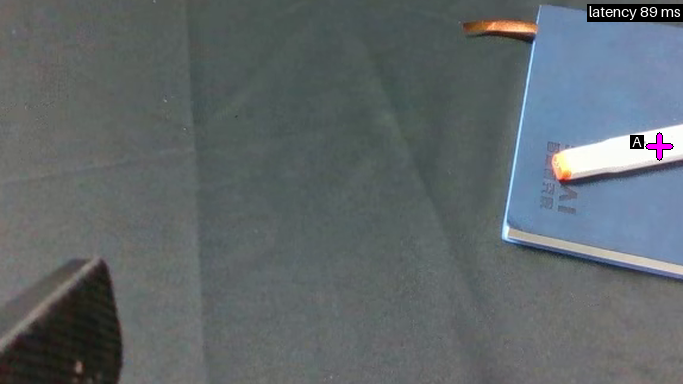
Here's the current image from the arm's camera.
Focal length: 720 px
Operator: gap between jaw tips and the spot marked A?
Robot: 28.3 cm
